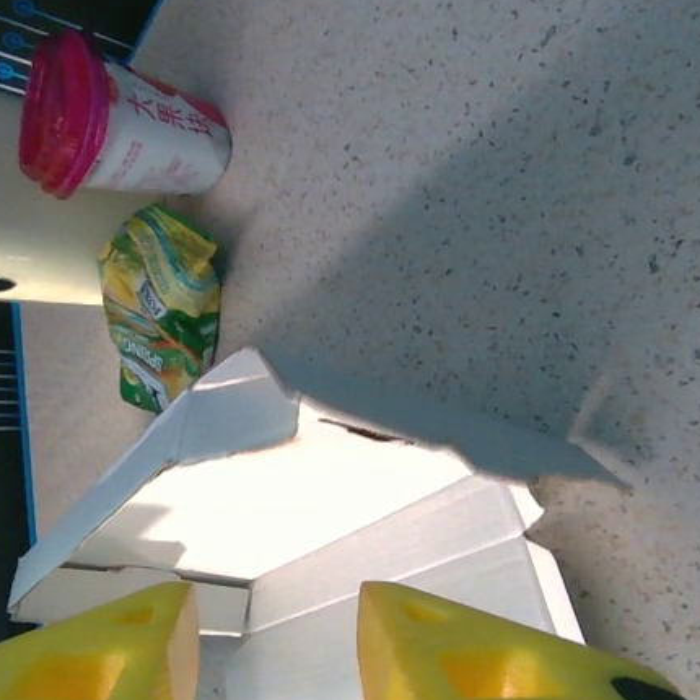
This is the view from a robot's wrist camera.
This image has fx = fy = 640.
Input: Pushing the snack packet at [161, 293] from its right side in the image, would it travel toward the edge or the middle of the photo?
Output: the edge
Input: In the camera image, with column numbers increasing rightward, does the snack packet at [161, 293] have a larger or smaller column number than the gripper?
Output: smaller
